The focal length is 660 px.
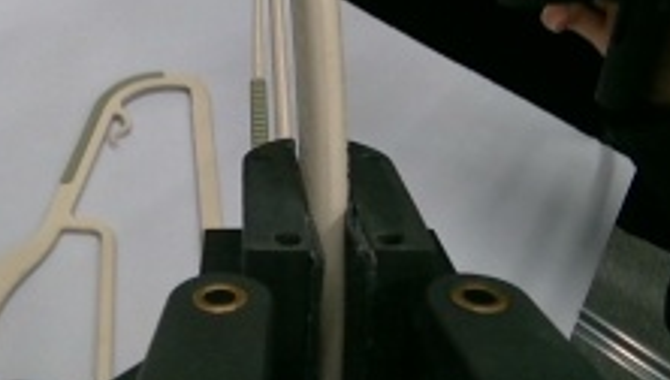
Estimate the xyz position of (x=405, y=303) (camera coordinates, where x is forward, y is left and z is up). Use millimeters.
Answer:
(82, -8, -14)

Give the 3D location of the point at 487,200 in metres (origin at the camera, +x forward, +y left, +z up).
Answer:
(0.445, -0.097, -0.006)

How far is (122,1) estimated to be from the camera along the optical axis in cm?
47.2

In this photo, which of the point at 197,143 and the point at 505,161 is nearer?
the point at 197,143

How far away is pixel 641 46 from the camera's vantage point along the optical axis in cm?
33.9

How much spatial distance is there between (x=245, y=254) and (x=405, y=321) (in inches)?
0.83

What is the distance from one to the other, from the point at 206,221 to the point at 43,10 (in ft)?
0.71

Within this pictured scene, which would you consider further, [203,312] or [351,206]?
[351,206]

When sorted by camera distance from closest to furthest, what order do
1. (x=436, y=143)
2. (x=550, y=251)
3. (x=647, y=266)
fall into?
(x=550, y=251) < (x=436, y=143) < (x=647, y=266)

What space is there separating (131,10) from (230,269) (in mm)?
430

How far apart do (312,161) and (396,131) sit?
382 millimetres

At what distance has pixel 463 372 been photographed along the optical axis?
6.5 centimetres

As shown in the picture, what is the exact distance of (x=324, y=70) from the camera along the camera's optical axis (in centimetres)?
8.8

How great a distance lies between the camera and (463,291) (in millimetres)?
76

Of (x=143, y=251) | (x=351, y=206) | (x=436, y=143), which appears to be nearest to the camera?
(x=351, y=206)

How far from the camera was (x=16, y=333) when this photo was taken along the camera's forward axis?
0.868 feet

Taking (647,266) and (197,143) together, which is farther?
(647,266)

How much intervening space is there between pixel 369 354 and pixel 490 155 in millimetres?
420

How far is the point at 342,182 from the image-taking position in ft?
0.30

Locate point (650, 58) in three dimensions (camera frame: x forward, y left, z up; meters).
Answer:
(0.344, -0.154, 0.066)

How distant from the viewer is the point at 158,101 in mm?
405

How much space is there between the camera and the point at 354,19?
572 millimetres

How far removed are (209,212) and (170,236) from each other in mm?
28
